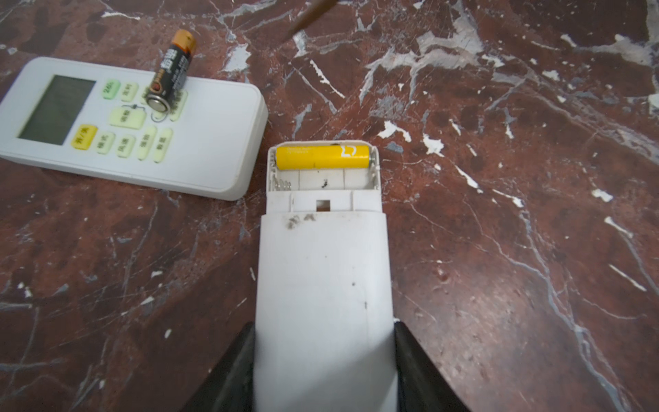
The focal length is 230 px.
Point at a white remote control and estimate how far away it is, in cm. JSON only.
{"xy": [323, 271], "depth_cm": 8.7}
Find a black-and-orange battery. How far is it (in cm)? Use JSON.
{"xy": [172, 68], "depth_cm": 10.8}
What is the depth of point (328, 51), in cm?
14.0
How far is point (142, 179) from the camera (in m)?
0.103
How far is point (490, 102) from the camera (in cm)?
12.8
